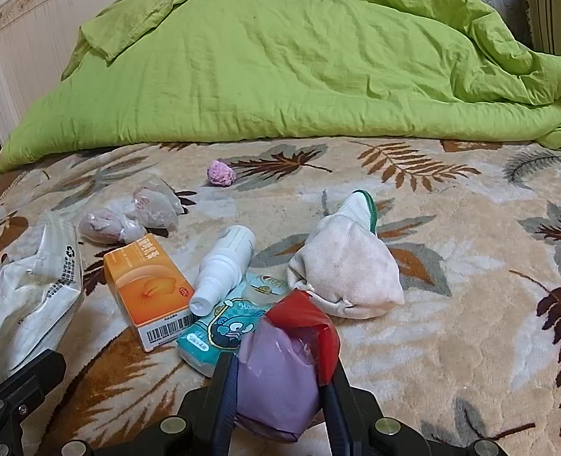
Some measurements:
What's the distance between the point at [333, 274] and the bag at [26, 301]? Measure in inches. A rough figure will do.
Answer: approx. 6 inches
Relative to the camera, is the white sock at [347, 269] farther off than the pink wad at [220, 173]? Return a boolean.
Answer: false
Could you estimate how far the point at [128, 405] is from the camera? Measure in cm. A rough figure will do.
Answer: approx. 16 centimeters
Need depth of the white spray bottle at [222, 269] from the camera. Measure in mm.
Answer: approx. 206 millimeters
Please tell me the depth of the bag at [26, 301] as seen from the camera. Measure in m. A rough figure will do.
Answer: approx. 0.12 meters
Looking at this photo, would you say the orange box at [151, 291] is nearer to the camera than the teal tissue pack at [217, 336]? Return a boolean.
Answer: false
